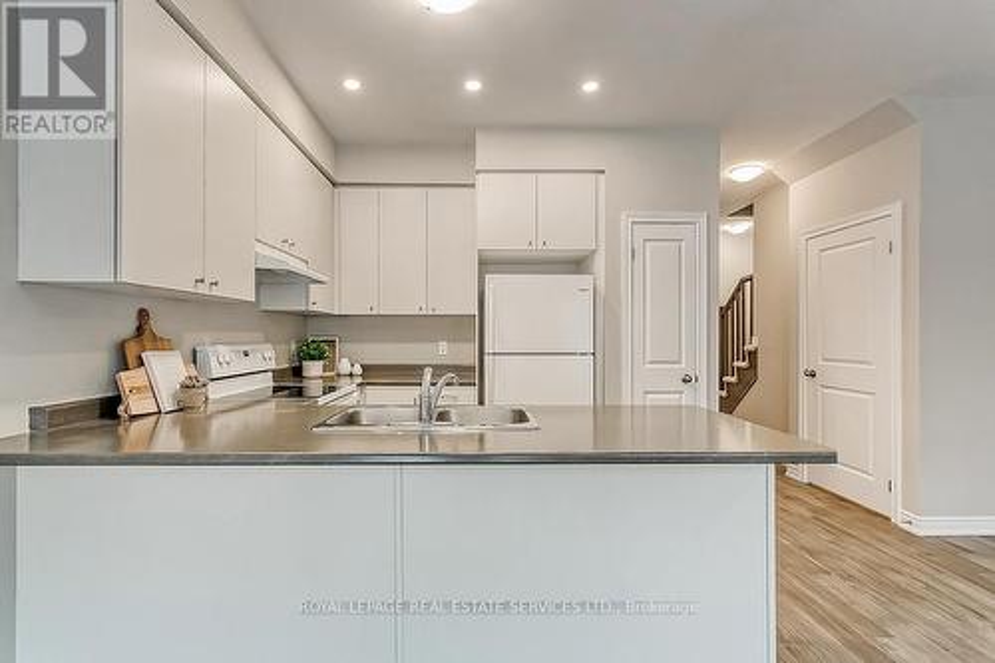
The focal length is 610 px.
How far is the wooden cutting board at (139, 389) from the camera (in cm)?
222.3
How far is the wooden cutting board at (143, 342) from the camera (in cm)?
237.3
